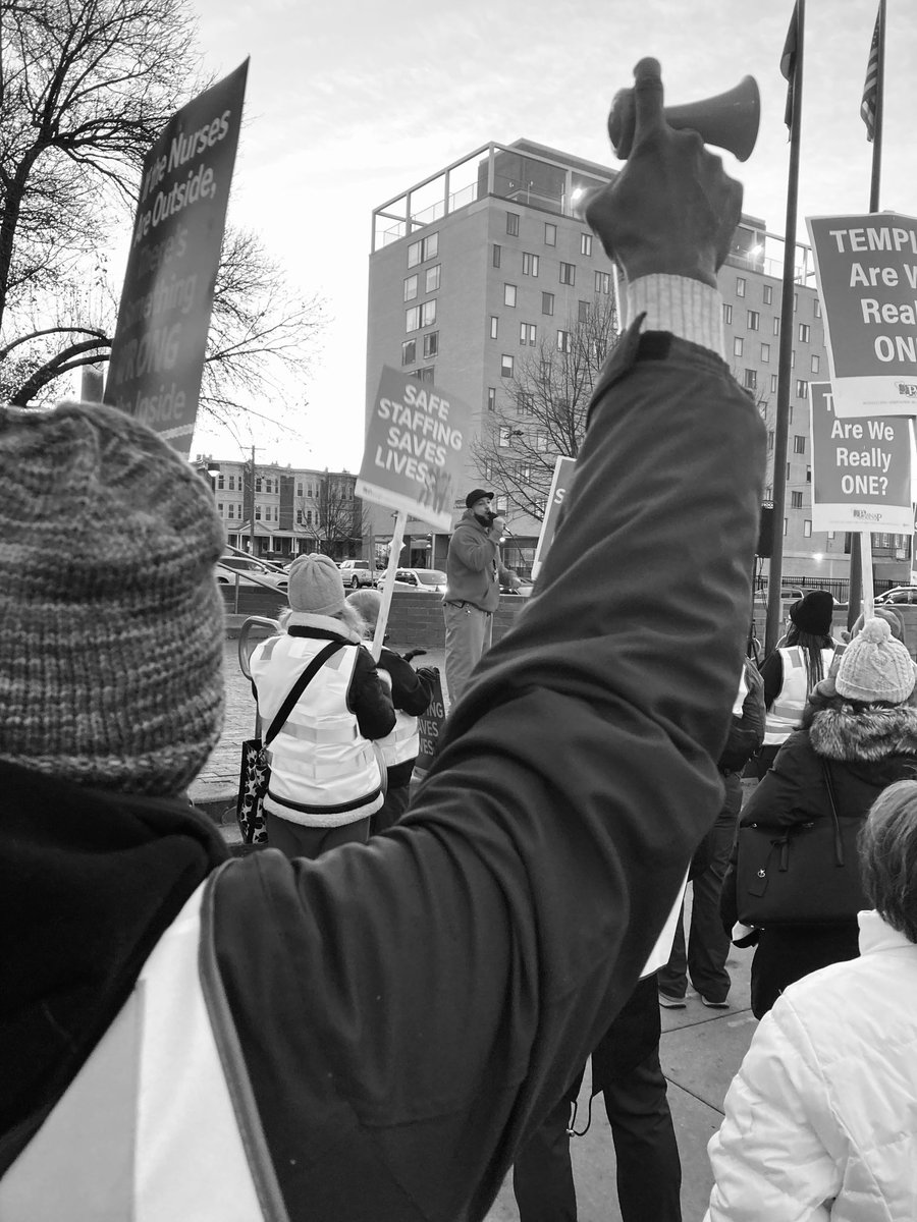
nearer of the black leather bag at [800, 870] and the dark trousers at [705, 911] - the black leather bag
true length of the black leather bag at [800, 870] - 42.7 cm
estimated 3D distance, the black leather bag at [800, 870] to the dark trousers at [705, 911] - 129.0 cm
